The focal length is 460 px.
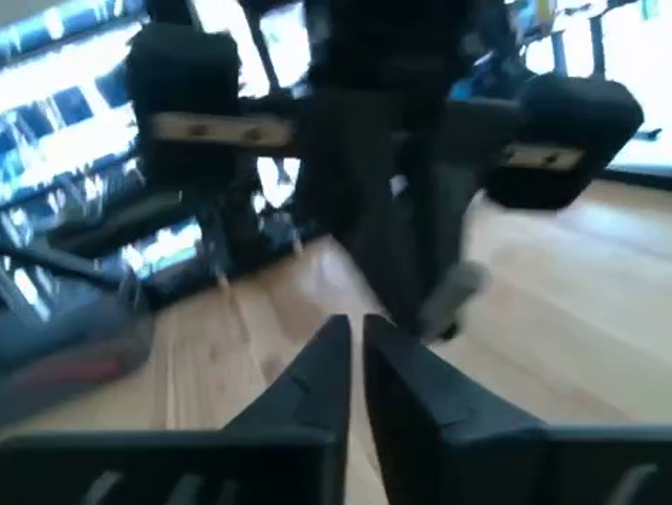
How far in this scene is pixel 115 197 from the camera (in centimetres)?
97.4

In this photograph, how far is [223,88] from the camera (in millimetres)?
179

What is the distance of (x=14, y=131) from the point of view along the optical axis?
309.7 centimetres

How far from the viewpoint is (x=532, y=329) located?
0.337m

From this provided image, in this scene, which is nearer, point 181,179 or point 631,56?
point 181,179

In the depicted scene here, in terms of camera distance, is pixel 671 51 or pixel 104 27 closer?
pixel 104 27

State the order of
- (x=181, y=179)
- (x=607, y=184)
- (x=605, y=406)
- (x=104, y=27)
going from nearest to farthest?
1. (x=181, y=179)
2. (x=605, y=406)
3. (x=607, y=184)
4. (x=104, y=27)

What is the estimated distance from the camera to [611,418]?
25.4 cm

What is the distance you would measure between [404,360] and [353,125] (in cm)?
11.6

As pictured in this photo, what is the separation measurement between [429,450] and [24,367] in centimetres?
49.0

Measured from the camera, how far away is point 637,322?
1.018ft

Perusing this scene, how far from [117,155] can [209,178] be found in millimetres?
3552

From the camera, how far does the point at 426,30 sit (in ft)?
0.618

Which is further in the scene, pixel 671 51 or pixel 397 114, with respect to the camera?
pixel 671 51

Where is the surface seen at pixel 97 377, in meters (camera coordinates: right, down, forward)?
(-0.240, 0.126, 0.450)

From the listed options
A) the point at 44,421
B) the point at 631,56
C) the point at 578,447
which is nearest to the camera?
the point at 578,447

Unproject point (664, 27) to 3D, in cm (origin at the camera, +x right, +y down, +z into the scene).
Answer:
(279.1, -191.4, 402.0)

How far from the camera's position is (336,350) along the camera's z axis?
3.28 inches

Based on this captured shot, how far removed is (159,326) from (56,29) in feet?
11.187

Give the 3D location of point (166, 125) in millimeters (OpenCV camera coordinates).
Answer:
(-69, -52, 185)

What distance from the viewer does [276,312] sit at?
48.5cm

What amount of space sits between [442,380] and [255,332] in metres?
0.406

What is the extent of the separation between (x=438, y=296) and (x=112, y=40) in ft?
12.136
